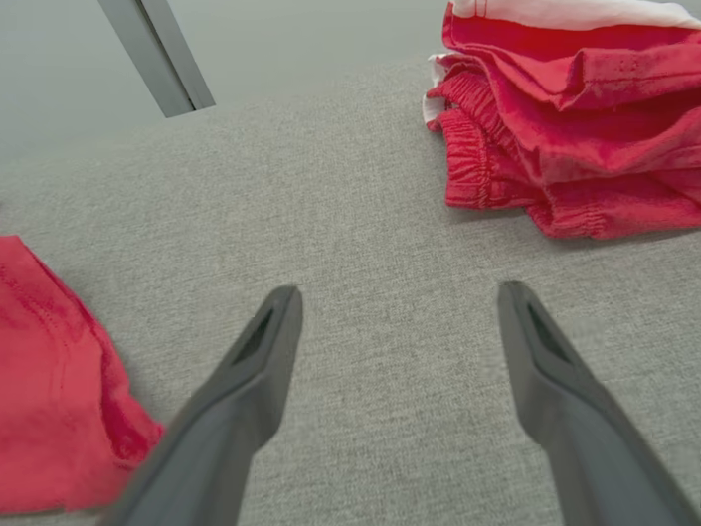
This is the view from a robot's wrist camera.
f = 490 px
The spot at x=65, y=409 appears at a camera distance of 0.170 m.
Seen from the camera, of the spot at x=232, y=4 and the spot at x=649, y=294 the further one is the spot at x=232, y=4.
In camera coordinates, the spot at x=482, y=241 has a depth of 0.209 m.
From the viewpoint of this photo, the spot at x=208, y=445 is 0.071 m away.
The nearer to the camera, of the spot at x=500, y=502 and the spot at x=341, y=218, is the spot at x=500, y=502.
